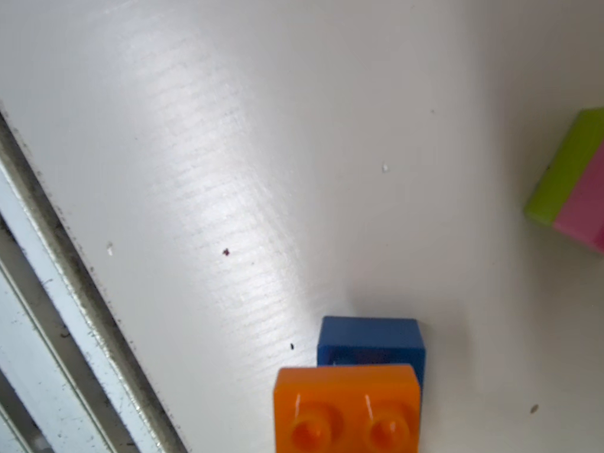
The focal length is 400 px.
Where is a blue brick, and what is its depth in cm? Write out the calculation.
Pixel: (355, 341)
Edges: (320, 334), (426, 355)
Size in pixels = √((426 − 320)² + (355 − 334)²) = 108 px
Actual size ≈ 3.3 cm
Depth = focal length × actual size ÷ size in pixels = 400 × 3.3 ÷ 108 = 12.2 cm
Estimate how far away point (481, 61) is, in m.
0.115
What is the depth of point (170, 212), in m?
0.126
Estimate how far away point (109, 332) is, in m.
0.138
